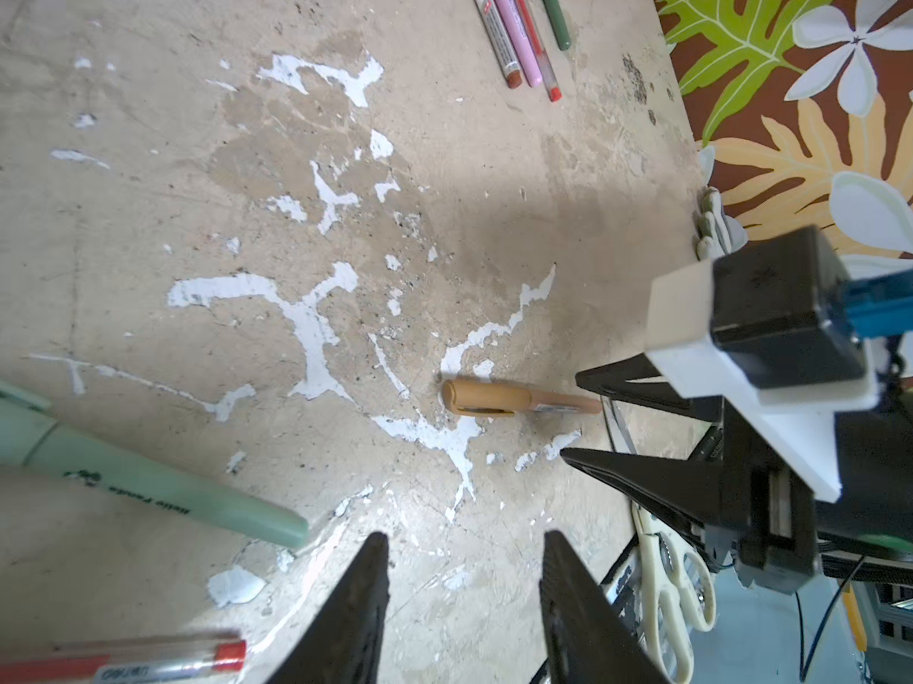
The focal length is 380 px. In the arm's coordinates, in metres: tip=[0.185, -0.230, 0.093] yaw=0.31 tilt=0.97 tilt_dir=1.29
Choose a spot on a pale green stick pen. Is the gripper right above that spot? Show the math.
Pale green stick pen: at (157, 479)
Spot straight below the gripper: (338, 517)
Error right in the picture ≈ -0.062 m
Error up in the picture ≈ 0.017 m
Picture right, in the arm's axes = (cos(yaw), sin(yaw)) = (cos(0.31), sin(0.31)) = (0.952, 0.305)
Picture up, in the arm's axes = (-sin(yaw), cos(yaw)) = (-0.305, 0.952)
Move = error right · picture right + error up · picture up = -0.062 · (0.952, 0.305) + 0.017 · (-0.305, 0.952) = (-0.064, -0.003) m
New position = tip + move = (0.185, -0.230) + (-0.064, -0.003) = (0.121, -0.233) m
Distance to move = √((-0.064)² + (-0.003)²) = 0.064 m
Lined up (within 0.02 m)? 0.064 ≥ 0.02, so no
